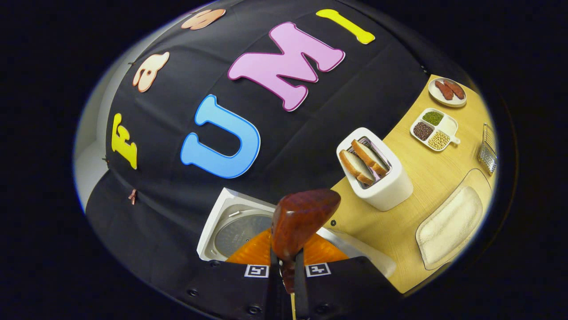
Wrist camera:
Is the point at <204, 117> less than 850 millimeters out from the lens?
yes
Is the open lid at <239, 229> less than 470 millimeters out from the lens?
yes
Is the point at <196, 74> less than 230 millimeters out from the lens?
no
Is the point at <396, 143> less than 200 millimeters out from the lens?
no
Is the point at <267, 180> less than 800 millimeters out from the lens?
yes
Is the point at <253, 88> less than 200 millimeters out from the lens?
no
